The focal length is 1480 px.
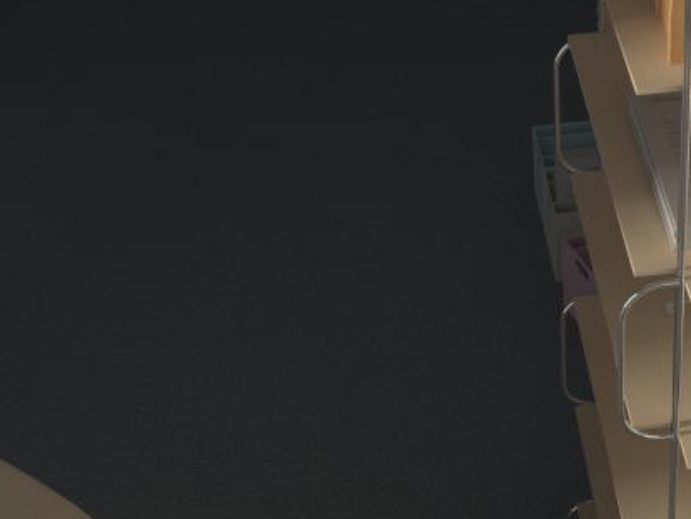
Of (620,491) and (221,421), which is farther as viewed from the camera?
(221,421)

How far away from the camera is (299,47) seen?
4417 millimetres

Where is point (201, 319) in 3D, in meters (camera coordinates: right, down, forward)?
(-0.33, 0.14, 3.48)

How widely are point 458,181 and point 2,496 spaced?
195cm

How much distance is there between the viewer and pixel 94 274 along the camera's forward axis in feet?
12.0

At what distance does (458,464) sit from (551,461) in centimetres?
19

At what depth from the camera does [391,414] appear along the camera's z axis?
317cm

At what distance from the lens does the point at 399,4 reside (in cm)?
457

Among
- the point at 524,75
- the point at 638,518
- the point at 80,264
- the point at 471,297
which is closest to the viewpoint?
the point at 638,518

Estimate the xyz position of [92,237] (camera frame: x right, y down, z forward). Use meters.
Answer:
(-0.64, -0.06, 3.77)

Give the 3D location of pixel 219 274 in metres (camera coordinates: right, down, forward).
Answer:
(-0.30, 0.03, 3.60)

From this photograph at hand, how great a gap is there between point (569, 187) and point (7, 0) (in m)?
2.31

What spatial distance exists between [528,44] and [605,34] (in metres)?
2.21

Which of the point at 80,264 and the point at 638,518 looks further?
the point at 80,264

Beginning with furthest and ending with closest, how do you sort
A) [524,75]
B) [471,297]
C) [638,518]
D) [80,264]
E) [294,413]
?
[524,75], [80,264], [471,297], [294,413], [638,518]

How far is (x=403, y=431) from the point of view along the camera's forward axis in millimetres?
3122

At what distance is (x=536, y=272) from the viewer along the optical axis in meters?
3.48

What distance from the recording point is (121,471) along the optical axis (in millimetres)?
3124

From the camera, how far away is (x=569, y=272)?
329cm

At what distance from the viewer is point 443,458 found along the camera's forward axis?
3051 millimetres

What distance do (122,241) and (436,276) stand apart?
2.68 feet

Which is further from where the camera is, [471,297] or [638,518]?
[471,297]

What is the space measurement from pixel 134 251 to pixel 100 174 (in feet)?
1.23
